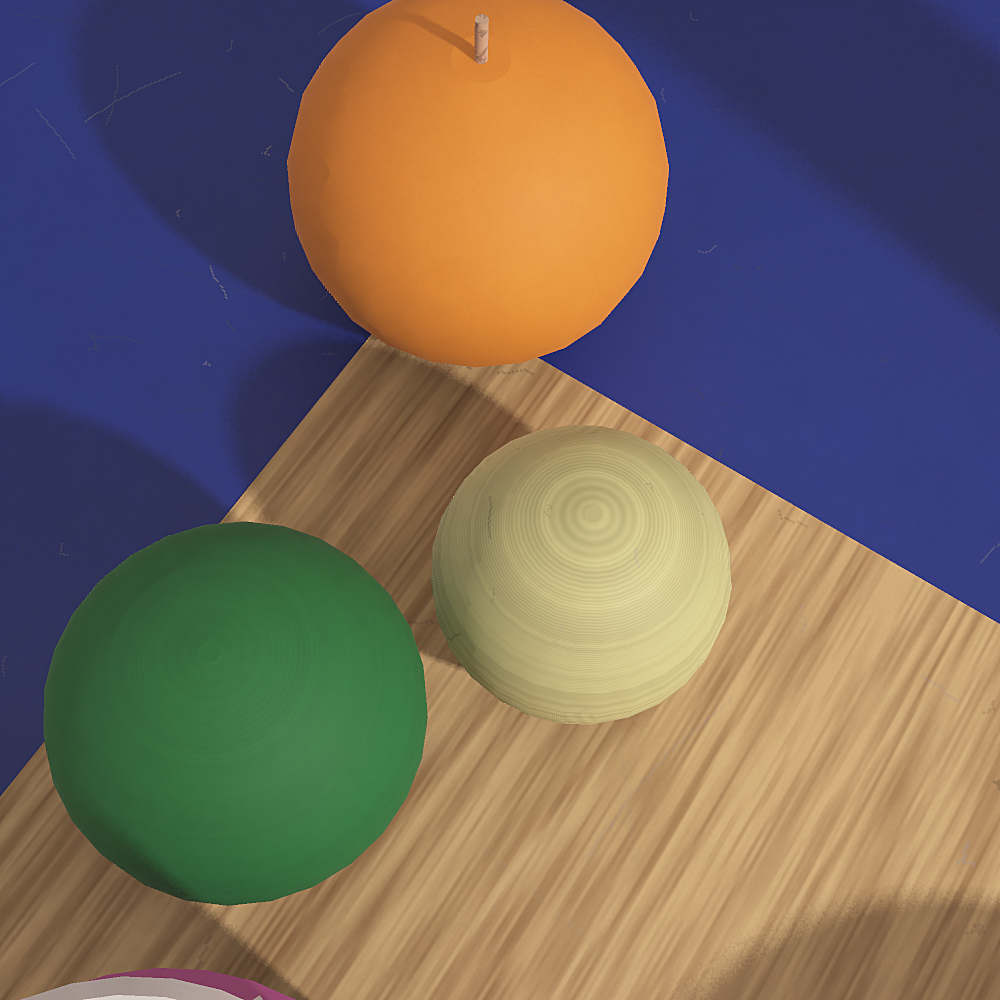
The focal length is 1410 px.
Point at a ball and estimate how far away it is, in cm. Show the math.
Location: (235, 713)
Edges: (43, 731), (425, 696)
Size in the image = sqrt((425 - 43)^2 + (731 - 696)^2) = 384 px
Actual size: about 6.4 cm
Distance from the camera = focal length * actual size / size in the image = 1410 * 6.4 / 384 = 23.5 cm
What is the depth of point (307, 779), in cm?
22.2
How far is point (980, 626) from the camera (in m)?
0.30
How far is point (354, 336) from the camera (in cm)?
32.1
